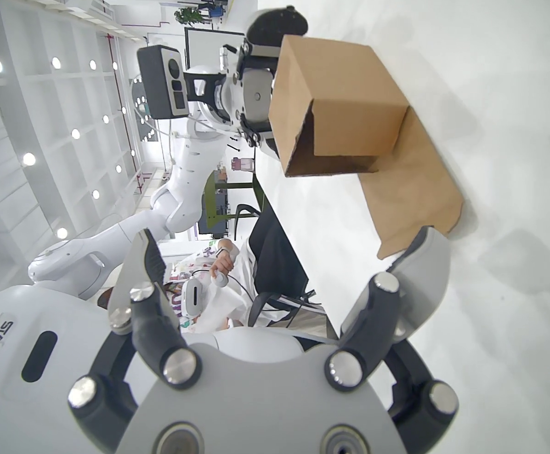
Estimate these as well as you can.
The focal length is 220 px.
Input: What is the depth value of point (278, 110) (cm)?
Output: roughly 19.0cm
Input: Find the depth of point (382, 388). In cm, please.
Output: roughly 22.6cm
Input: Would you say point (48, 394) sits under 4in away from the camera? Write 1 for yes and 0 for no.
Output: 0
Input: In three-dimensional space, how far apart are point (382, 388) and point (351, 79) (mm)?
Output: roughly 291mm
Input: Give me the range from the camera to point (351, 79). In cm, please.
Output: roughly 14.9cm
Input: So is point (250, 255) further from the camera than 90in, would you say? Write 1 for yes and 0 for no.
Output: 0
